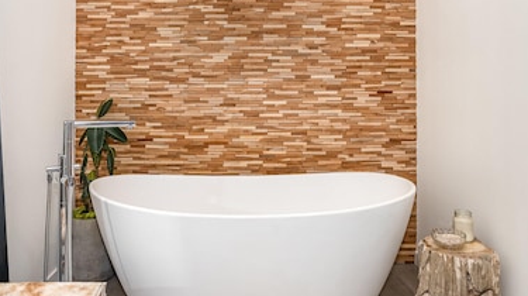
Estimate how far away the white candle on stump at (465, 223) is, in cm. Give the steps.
Edge pixels: (463, 209), (466, 241)
Actual size ≈ 15.9 cm
Size in pixels = √((466 − 463)² + (241 − 209)²) = 32 px
Focal length ≈ 530 px
Distance = focal length × actual size / size in pixels = 530 × 15.9 / 32 = 263.3 cm
